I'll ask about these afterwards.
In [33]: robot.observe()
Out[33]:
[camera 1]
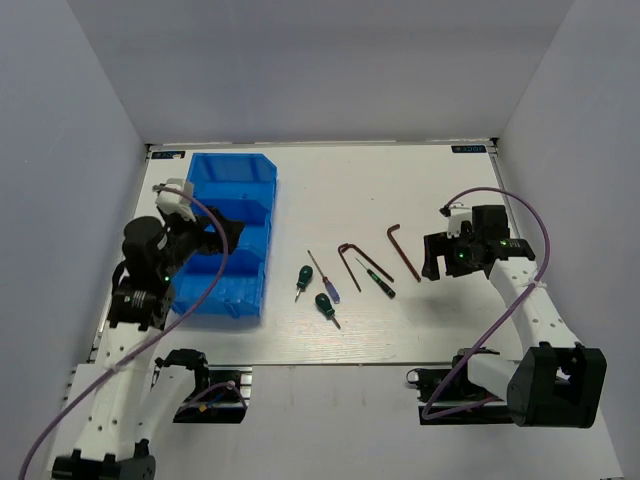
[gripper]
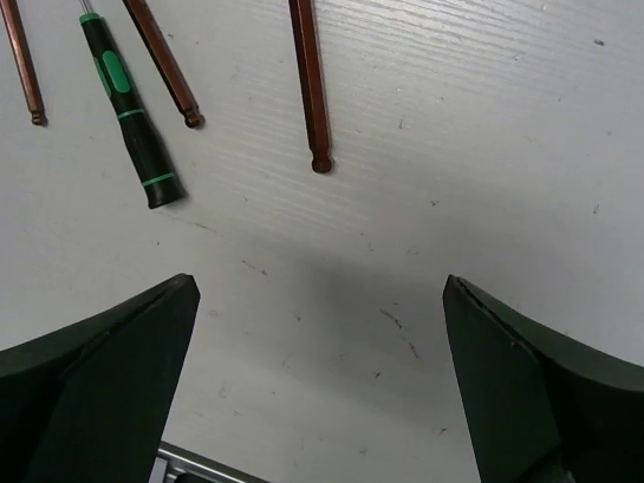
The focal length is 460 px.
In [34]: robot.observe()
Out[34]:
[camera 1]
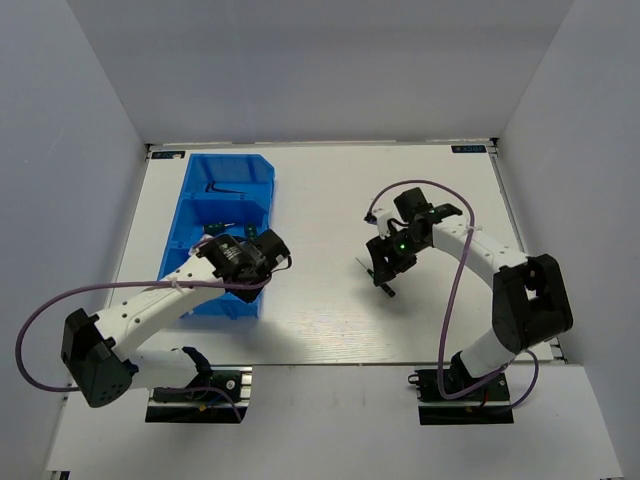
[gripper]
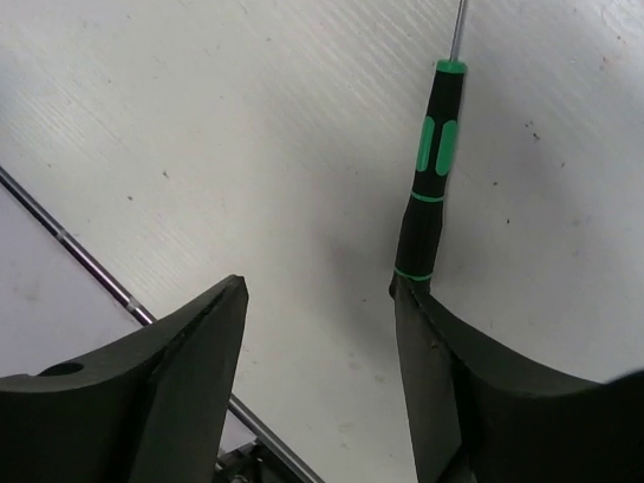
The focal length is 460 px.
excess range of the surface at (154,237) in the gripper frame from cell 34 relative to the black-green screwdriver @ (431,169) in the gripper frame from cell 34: 10 centimeters
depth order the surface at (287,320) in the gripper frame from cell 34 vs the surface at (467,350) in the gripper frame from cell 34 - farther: the surface at (287,320) in the gripper frame from cell 34
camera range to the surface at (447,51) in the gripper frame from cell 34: 16 centimeters
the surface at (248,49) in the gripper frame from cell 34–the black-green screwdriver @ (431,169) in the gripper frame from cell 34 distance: 9 centimeters
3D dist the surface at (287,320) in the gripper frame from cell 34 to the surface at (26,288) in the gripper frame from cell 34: 22 centimeters
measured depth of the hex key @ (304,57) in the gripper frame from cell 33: 21 centimeters
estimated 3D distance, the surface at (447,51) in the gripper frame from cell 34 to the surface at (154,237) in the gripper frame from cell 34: 19 centimeters
